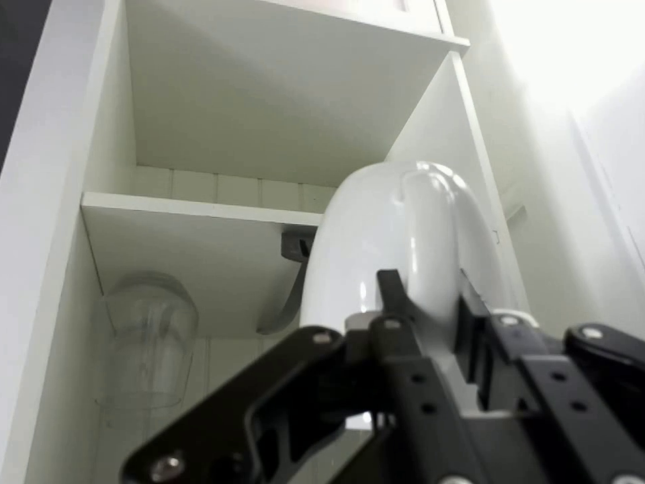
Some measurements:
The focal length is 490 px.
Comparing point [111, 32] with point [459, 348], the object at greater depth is point [111, 32].
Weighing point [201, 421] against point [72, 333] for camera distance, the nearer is point [201, 421].
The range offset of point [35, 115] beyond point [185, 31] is 192 millimeters.
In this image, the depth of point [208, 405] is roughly 97 millimeters.
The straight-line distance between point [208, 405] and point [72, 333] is 294 millimeters.
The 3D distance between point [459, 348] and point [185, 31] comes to 489 millimeters.
